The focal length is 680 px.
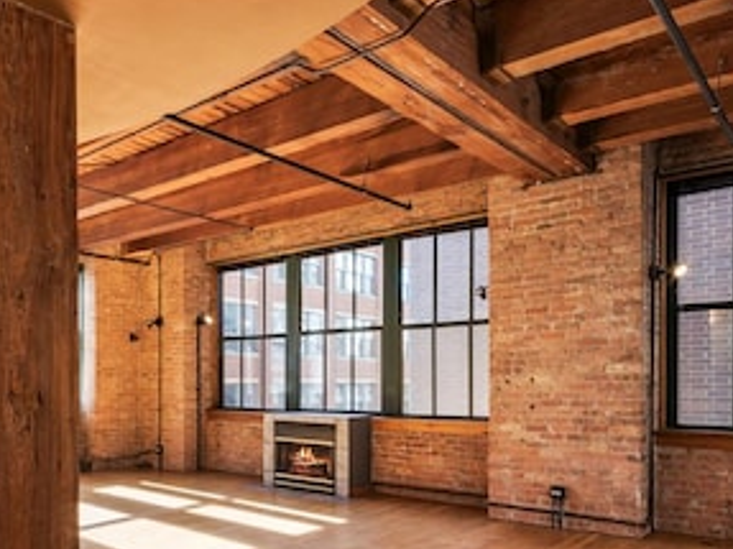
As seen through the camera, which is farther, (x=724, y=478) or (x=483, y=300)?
(x=483, y=300)

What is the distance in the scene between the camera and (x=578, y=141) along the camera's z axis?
5.77 m

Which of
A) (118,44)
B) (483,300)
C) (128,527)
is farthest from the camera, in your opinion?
(483,300)

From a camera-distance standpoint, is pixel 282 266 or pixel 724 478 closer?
pixel 724 478

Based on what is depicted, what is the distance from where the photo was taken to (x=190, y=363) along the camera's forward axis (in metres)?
8.97

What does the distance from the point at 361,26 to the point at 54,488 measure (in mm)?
2502

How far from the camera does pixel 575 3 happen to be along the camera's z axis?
3975 mm

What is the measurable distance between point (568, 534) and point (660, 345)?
172 cm

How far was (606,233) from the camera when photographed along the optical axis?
5.91 m

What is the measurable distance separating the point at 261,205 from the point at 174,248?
8.09 feet

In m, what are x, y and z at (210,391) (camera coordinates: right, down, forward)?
(-2.21, 1.65, 9.07)

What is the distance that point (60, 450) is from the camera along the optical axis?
1800mm

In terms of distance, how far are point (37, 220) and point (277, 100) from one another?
349cm

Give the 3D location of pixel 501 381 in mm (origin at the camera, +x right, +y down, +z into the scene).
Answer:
(1165, 1001, 6284)

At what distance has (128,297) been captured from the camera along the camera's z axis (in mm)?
9326

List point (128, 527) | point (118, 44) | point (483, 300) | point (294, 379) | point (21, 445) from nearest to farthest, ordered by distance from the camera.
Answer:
point (21, 445), point (118, 44), point (128, 527), point (483, 300), point (294, 379)

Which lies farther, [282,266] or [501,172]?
[282,266]

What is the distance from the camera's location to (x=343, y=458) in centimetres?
710

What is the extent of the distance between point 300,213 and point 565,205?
2.59 m

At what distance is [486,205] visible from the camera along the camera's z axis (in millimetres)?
6965

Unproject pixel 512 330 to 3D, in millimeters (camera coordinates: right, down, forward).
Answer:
(1231, 538, 6262)

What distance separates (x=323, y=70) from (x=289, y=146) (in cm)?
172

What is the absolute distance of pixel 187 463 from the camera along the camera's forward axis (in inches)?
345
